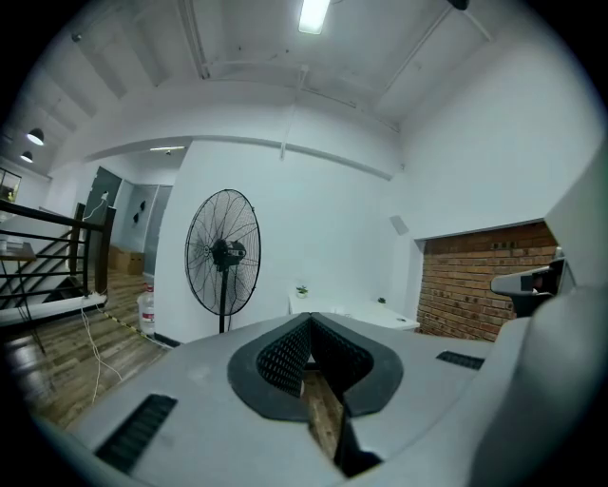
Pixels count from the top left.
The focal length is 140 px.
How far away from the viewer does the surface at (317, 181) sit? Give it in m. 1.274 m, roughly.
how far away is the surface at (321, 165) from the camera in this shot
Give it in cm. About 129.5 cm.
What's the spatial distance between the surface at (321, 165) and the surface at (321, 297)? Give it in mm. The distance is about 1236 mm.
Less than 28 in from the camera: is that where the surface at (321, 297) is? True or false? false
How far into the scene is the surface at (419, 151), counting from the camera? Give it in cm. It's about 117.5 cm away.
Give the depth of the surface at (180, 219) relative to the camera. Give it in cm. Roughly 101.4 cm.
